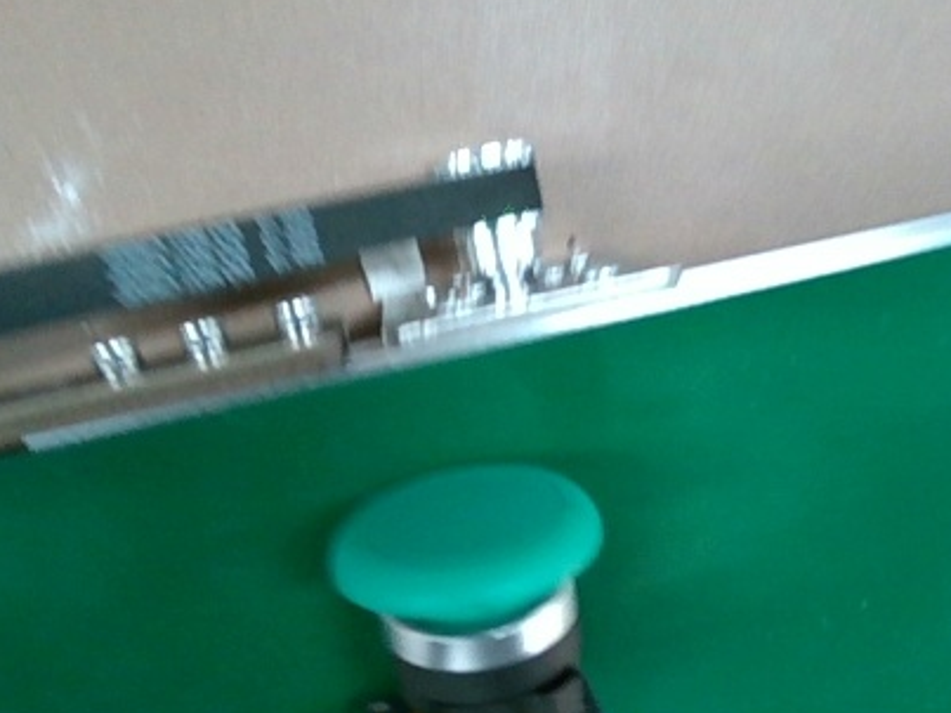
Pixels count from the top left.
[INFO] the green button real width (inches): 1
